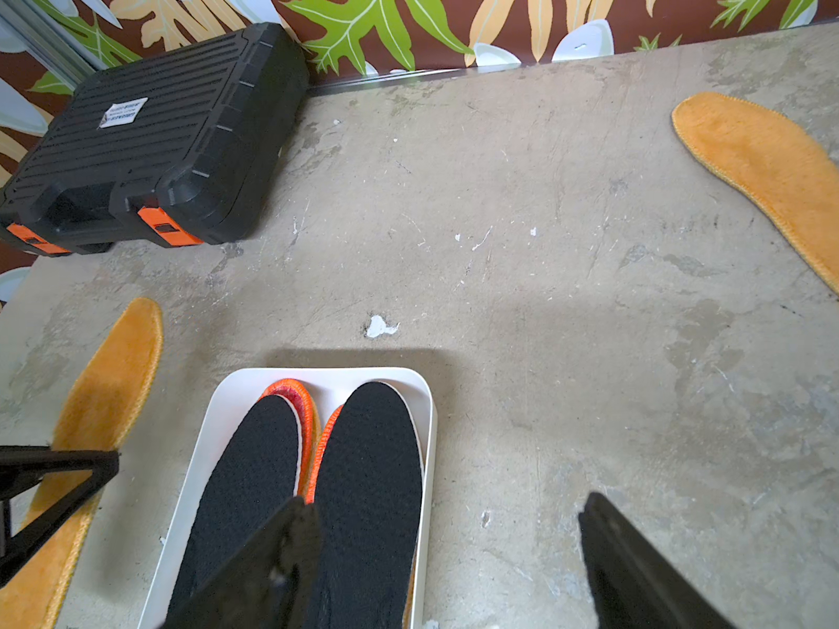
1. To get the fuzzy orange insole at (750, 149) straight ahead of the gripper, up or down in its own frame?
It's up.
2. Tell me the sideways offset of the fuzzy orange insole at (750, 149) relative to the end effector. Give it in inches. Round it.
Something like 10in to the right.
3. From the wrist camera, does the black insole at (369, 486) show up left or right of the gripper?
Going by the photo, left.
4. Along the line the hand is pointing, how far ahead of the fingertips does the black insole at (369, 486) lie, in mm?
Around 100mm forward.
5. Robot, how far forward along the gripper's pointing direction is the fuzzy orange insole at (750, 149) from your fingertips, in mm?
It's 262mm.
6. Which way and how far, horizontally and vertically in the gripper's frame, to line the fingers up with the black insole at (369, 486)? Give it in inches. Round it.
Shift 2in to the left and 4in down.
